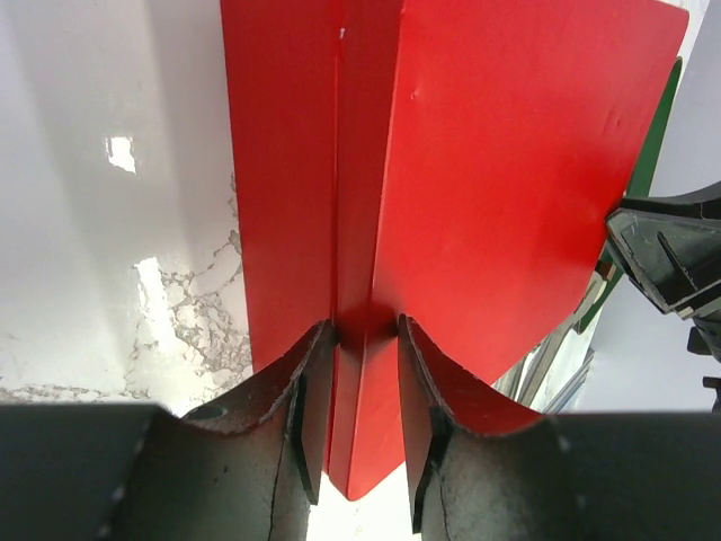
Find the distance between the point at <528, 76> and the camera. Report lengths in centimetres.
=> Approximately 14.4 cm
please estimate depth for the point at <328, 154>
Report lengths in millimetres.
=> Approximately 120 mm
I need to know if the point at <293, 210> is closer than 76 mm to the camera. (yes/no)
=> No
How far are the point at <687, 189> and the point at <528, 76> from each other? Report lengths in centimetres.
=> Approximately 66.8 cm
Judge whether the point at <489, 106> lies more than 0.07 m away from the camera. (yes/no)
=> Yes
